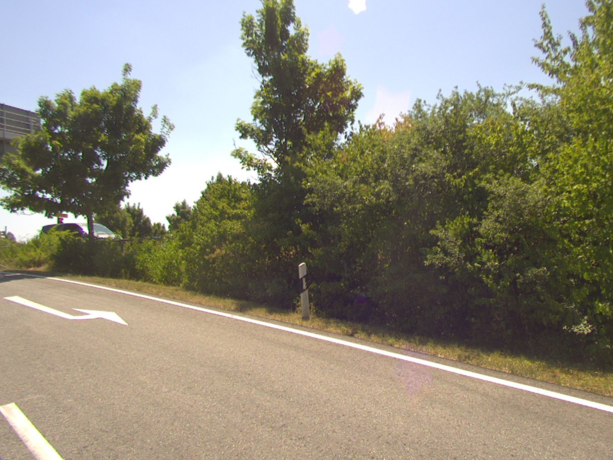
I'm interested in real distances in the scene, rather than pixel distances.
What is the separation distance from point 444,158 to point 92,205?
619 inches

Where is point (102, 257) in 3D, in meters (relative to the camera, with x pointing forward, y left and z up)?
(17.84, 7.47, -0.98)

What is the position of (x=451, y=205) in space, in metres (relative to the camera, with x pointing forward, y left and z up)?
(7.34, -2.37, 0.38)

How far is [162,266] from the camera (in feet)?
49.9

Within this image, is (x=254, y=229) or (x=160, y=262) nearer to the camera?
(x=254, y=229)

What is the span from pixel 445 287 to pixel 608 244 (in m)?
2.24

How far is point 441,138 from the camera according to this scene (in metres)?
8.03

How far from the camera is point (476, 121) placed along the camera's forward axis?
7.86 m

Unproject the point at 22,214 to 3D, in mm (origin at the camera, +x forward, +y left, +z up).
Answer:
(18617, 10727, 577)

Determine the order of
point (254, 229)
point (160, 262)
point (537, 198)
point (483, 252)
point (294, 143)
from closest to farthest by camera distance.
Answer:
point (537, 198)
point (483, 252)
point (254, 229)
point (294, 143)
point (160, 262)

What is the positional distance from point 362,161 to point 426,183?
4.45 feet

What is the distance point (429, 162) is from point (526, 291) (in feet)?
10.8

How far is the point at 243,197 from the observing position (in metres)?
12.8

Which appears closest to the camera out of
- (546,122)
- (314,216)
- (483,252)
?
(483,252)

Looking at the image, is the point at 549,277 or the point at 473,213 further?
the point at 473,213

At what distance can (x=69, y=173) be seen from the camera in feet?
57.0

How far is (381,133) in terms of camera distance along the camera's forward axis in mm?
8682

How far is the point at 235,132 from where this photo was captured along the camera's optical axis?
13057mm

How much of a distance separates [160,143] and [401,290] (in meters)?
15.1

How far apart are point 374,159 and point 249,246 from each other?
12.4ft

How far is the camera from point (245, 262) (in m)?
10.2

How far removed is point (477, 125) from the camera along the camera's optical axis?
848 centimetres

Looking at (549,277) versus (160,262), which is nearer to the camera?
(549,277)
